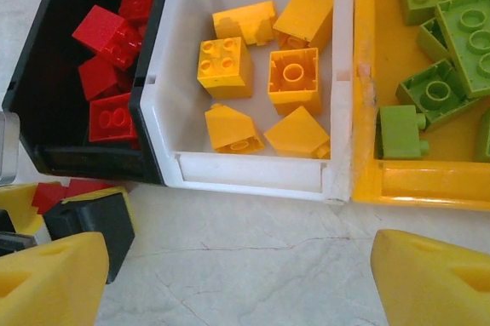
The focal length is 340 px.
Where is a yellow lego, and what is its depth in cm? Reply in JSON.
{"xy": [294, 81], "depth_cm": 21.2}
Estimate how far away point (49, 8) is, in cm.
26.7
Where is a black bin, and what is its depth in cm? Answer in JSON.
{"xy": [44, 94], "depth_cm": 26.2}
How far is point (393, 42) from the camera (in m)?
0.241
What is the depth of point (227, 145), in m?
0.226
